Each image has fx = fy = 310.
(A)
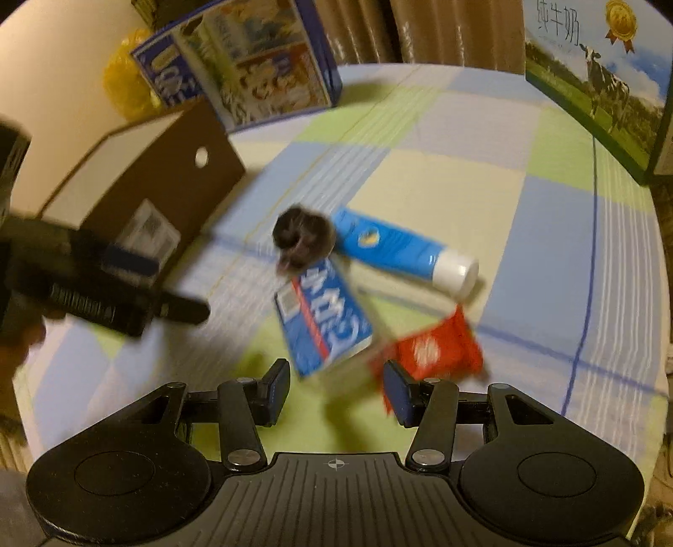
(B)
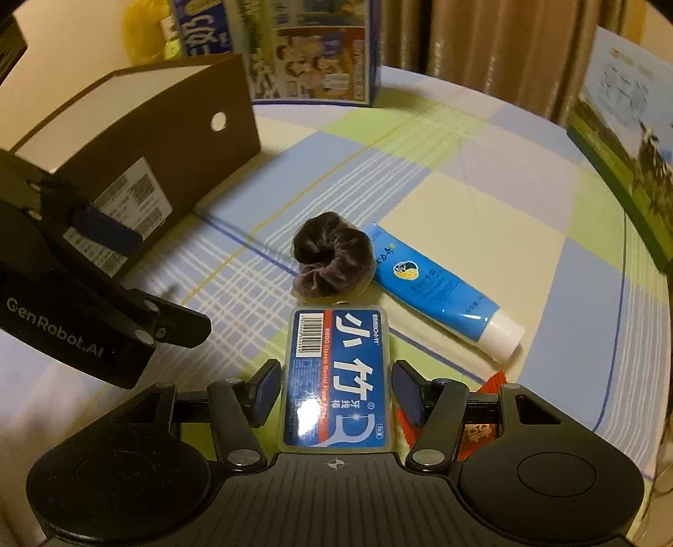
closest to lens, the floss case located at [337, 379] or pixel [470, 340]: The floss case located at [337, 379]
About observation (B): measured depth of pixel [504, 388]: 8.2 cm
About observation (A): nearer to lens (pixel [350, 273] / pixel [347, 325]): Pixel [347, 325]
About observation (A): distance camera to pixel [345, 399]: 19.2 cm
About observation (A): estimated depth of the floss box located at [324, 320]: 15.5 cm
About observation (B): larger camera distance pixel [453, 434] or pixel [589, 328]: Pixel [589, 328]
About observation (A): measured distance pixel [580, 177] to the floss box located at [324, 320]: 28.8 cm
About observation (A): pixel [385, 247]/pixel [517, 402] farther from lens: Pixel [385, 247]
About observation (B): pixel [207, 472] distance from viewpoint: 5.0 cm
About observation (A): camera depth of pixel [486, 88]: 35.4 cm
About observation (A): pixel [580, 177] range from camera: 22.8 cm
